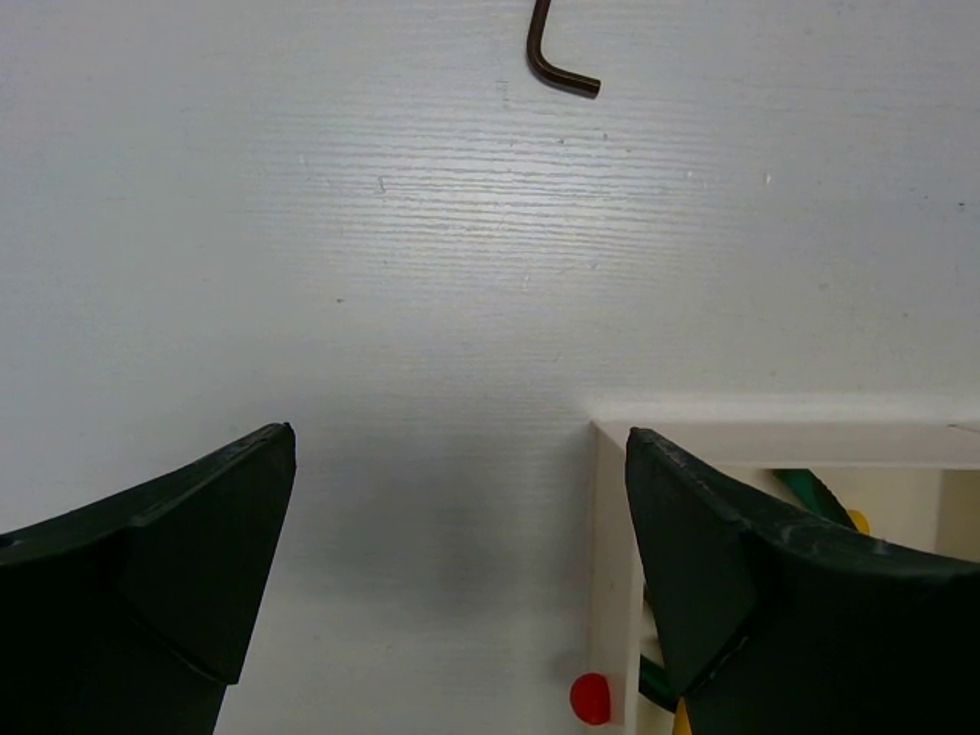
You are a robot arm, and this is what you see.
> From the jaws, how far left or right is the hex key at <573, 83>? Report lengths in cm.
4.4 cm to the right
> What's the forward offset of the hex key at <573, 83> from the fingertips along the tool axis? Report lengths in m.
0.172 m
